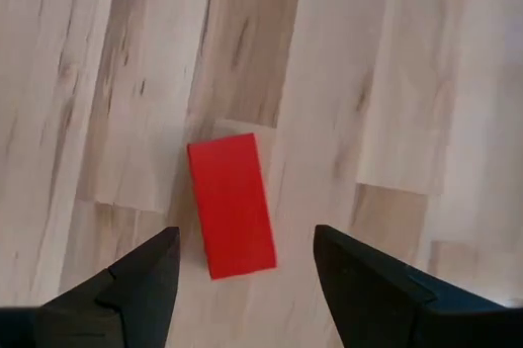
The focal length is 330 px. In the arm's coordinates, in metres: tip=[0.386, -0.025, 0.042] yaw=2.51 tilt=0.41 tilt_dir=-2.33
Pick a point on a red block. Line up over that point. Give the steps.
Red block: pixel (224, 158)
Going straight down, the gripper lands at: (240, 229)
Offset right in the image ≈ -0.007 m
Offset up in the image ≈ 0.030 m
Image right, in the arm's axes = (cos(yaw), sin(yaw)) = (cos(2.51), sin(2.51)) = (-0.807, 0.590)
Image up, in the arm's axes = (-sin(yaw), cos(yaw)) = (-0.590, -0.807)
Move = offset right × image right + offset up × image up = -0.007 × (-0.807, 0.590) + 0.030 × (-0.590, -0.807) = (-0.012, -0.028) m
Target = tip + move = (0.386, -0.025) + (-0.012, -0.028) = (0.374, -0.053) m
Distance to move = √((-0.012)² + (-0.028)²) = 0.030 m
Lined up already (within 0.02 m)? 0.030 ≥ 0.02, so no
